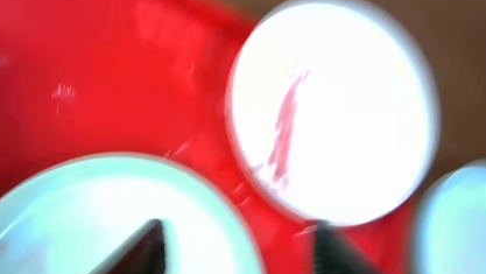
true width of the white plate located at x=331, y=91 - 18.5cm
